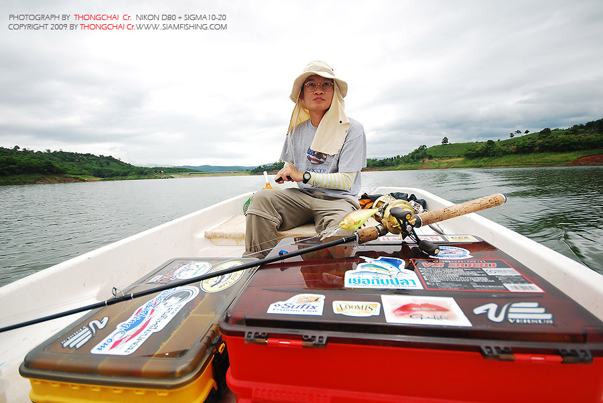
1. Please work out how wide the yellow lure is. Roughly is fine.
Side to side, the width of the yellow lure is about 3 centimetres.
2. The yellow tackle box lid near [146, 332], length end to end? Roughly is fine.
Taking its longest dimension, the yellow tackle box lid near [146, 332] measures about 42 centimetres.
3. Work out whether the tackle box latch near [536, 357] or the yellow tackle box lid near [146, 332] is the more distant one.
Seen from the camera, of the tackle box latch near [536, 357] and the yellow tackle box lid near [146, 332] the further one is the yellow tackle box lid.
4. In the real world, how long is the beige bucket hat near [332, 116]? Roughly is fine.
Tip to tip, the beige bucket hat near [332, 116] measures about 37 centimetres.
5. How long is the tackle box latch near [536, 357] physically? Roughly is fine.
Measured along its longest side, the tackle box latch near [536, 357] is about 14 centimetres.
